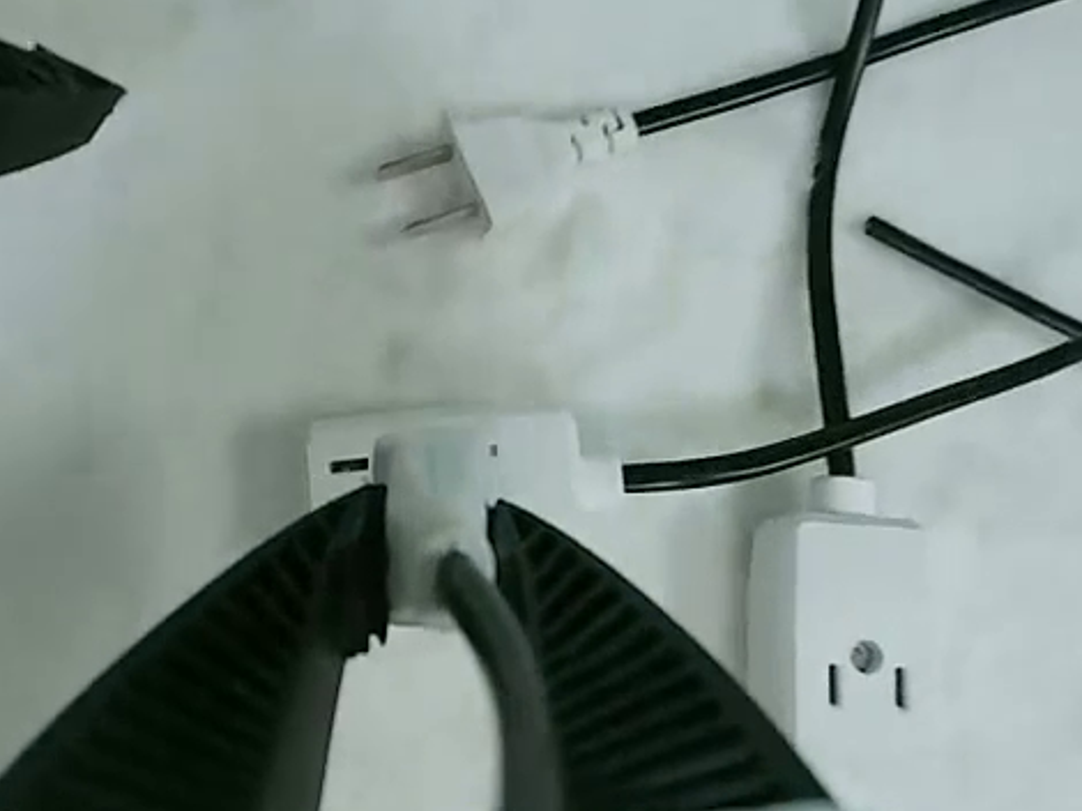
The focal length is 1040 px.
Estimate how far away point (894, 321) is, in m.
0.22
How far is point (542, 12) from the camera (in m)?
0.23
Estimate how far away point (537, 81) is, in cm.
22.9
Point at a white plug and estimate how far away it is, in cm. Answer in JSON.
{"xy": [519, 160], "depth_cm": 22.2}
